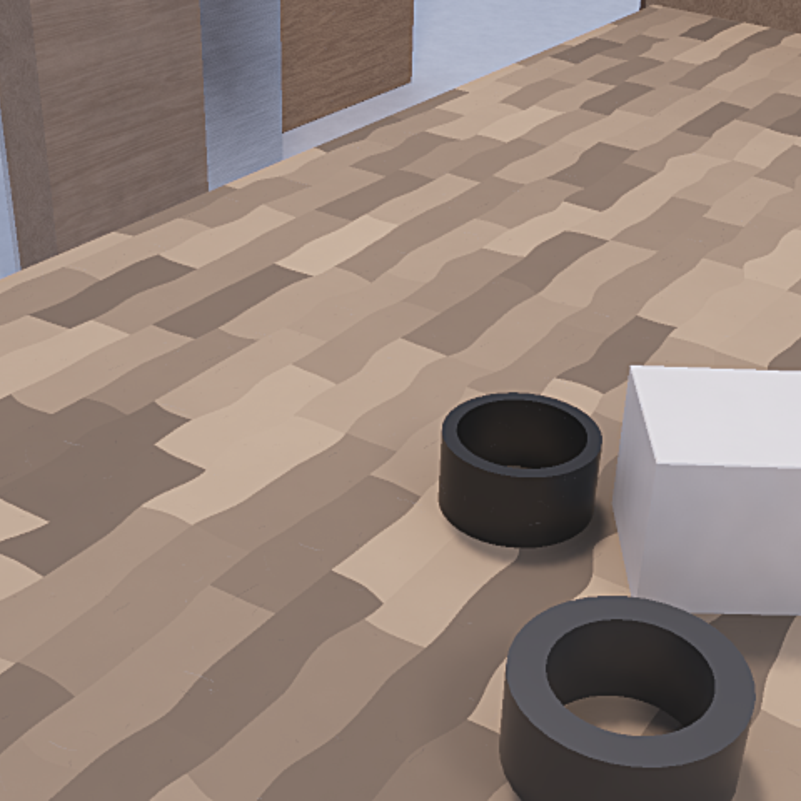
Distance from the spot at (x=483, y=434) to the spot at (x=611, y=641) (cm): 20
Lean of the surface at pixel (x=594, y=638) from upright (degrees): 0
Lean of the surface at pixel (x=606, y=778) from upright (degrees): 0
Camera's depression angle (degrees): 30
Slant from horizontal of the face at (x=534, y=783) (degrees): 90
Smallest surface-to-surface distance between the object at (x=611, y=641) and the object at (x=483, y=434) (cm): 10
